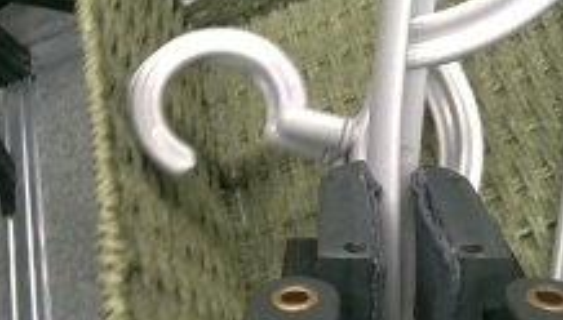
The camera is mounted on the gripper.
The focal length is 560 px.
* **the spot at pixel (553,120) camera range:** 10.0 inches.
* **lens-to-spot at pixel (259,138) distance:** 11.9 inches.
* **distance the spot at pixel (55,24) to the spot at pixel (553,120):** 54.3 inches.
* **depth reading for the spot at pixel (55,220):** 45.6 inches.
* **the spot at pixel (107,158) vs the spot at pixel (3,274) closest:** The spot at pixel (107,158).
* **sensor-to-spot at pixel (55,24) distance:** 55.9 inches.
* **3D dist the spot at pixel (259,138) to the spot at pixel (107,158):** 5.3 inches.
